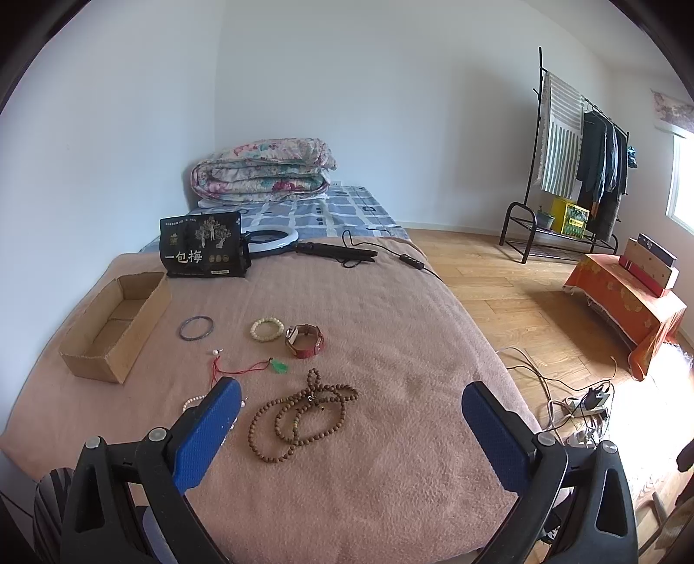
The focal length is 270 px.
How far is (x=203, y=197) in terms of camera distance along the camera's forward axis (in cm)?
115.0

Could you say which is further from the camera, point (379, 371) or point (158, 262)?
point (158, 262)

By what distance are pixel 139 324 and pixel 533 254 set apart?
7.188 feet

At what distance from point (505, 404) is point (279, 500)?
327 millimetres

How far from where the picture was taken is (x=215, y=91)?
3.856 feet

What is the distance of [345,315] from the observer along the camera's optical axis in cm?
48.4

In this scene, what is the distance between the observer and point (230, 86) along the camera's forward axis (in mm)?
1177

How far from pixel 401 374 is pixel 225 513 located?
300 millimetres

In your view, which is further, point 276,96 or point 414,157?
point 414,157

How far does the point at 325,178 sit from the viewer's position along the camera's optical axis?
1.235 metres

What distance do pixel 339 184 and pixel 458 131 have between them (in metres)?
0.972

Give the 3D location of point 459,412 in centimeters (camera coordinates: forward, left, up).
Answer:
(31.3, -14.8, -14.8)

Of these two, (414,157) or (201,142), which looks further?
(414,157)

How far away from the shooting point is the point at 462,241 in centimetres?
181.5

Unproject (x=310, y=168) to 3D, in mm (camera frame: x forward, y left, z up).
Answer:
(1185, 187, 653)

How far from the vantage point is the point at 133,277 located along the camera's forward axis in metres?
0.462

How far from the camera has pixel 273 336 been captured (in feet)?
1.375

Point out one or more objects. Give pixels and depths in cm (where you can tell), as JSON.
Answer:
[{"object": "white pearl bracelet", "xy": [192, 400]}, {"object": "long brown bead necklace", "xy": [299, 415]}, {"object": "dark bangle", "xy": [196, 327]}, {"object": "clothes rack", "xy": [533, 152]}, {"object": "green pendant", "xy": [279, 367], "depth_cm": 37.1}, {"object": "empty open cardboard box", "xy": [113, 323]}]
